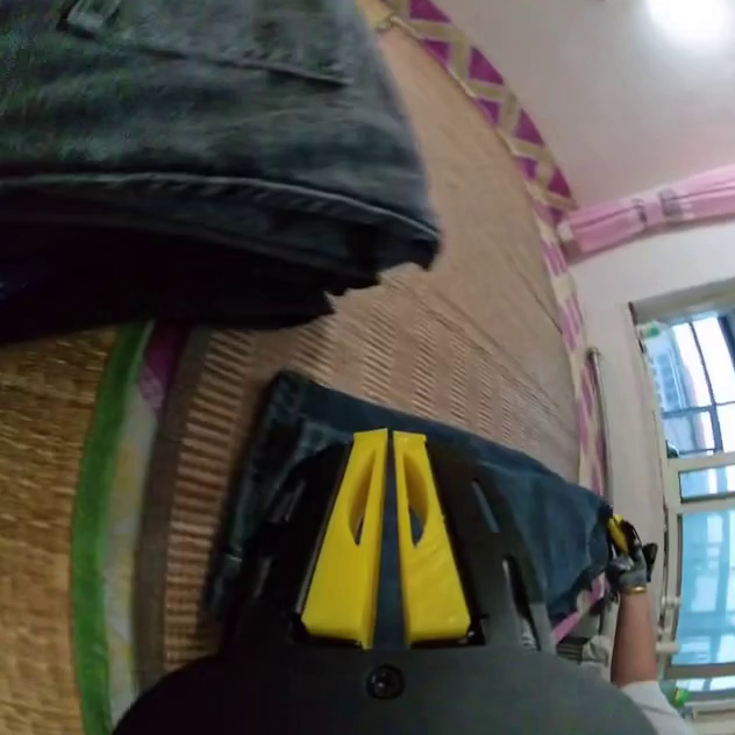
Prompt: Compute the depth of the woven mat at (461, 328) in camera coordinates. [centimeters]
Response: 43.6 cm

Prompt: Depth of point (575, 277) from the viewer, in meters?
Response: 1.694 m

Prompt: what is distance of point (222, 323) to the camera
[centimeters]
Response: 20.1 cm

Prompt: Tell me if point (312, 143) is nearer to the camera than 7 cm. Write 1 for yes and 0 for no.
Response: 0

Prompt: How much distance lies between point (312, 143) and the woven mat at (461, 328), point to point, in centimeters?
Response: 34.5 cm

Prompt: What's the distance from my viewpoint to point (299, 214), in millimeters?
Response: 152 mm

